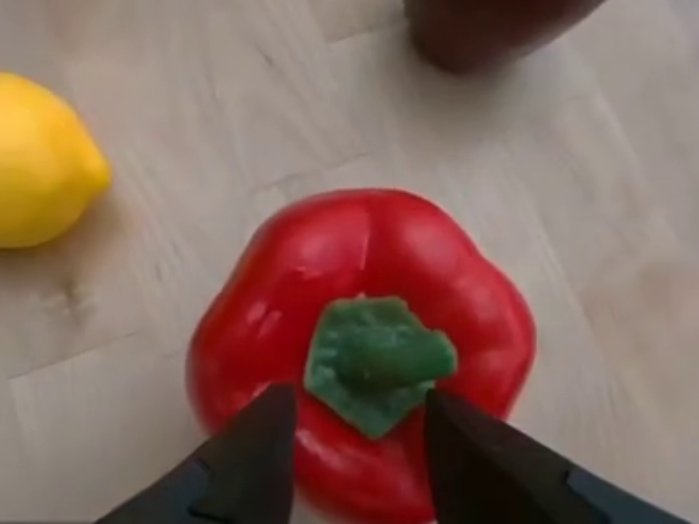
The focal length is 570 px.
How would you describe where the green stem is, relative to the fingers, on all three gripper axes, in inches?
Right: 0.1 inches; up: 0.3 inches; forward: 0.2 inches.
